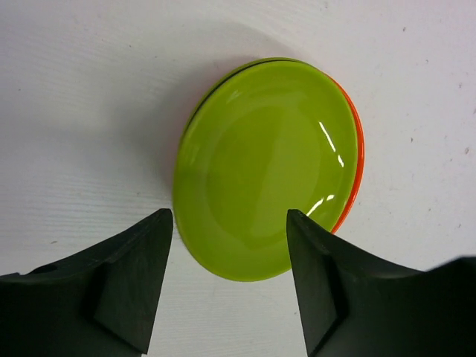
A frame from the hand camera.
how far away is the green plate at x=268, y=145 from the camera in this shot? About 218 mm from the camera.
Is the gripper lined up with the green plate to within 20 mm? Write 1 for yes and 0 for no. 0
